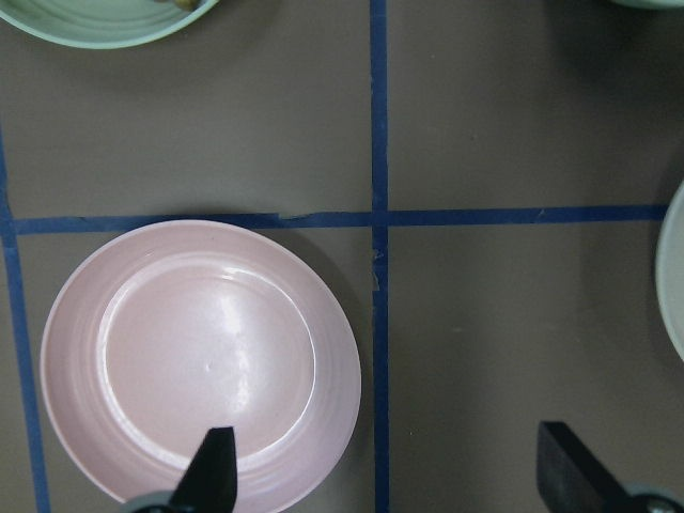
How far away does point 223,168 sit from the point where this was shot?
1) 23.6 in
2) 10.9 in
2)
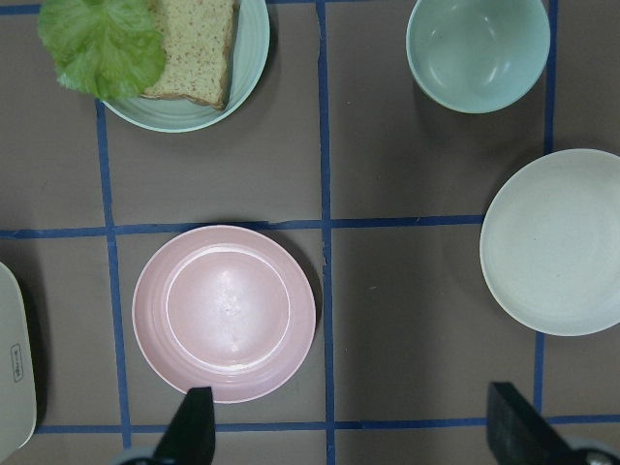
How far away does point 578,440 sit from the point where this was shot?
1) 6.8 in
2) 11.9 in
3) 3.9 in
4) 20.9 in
4)
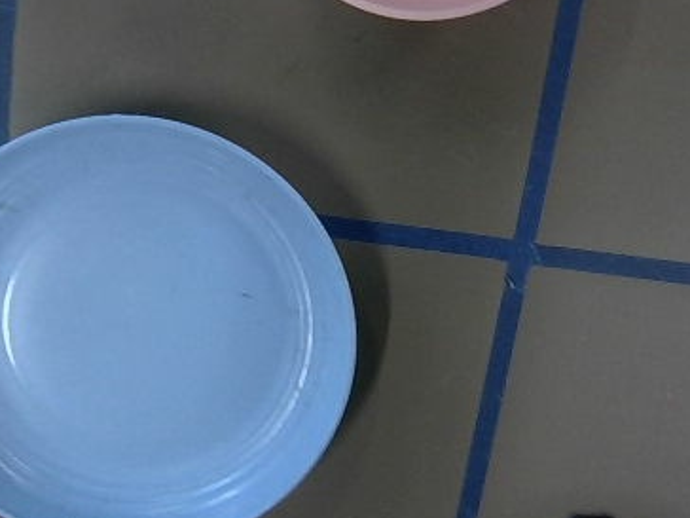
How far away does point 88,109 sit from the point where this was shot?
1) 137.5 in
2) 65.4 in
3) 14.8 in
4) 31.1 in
3)
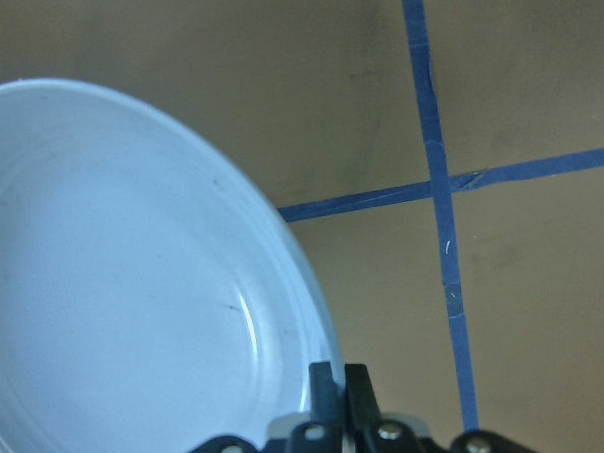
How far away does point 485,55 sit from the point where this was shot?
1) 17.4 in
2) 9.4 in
2)
